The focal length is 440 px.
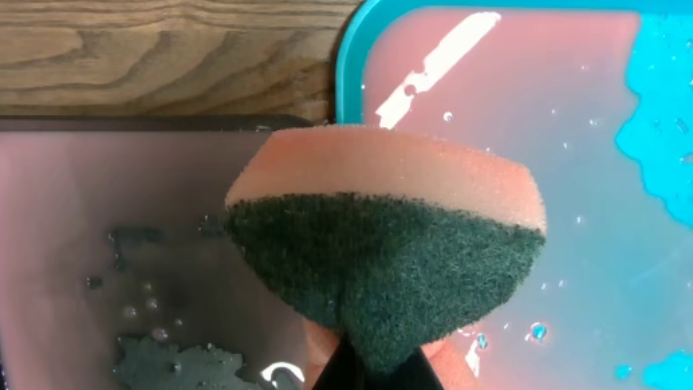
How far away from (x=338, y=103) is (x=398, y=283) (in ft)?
0.456

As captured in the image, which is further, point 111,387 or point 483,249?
point 111,387

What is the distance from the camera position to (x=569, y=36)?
20.9cm

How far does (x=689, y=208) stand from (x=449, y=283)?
0.233m

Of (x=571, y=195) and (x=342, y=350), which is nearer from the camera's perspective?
(x=342, y=350)

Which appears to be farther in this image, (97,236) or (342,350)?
(97,236)

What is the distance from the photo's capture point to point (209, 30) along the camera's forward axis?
20.8 centimetres

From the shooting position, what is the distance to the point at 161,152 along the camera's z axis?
0.217 meters

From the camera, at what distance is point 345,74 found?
198mm

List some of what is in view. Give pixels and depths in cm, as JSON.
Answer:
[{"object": "black tray", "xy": [67, 266], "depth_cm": 22.7}, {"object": "sponge", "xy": [386, 247], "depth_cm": 7.2}]

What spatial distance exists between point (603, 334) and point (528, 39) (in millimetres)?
173

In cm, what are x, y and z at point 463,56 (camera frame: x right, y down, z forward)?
(5.7, -6.8, 21.0)

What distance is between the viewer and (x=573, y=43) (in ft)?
0.687

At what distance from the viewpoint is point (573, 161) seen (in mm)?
222

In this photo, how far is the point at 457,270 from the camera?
7.3 cm

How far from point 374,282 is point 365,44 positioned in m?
0.154

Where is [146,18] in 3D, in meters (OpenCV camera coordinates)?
(-0.092, -0.082, 0.207)

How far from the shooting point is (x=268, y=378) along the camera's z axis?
0.243 m
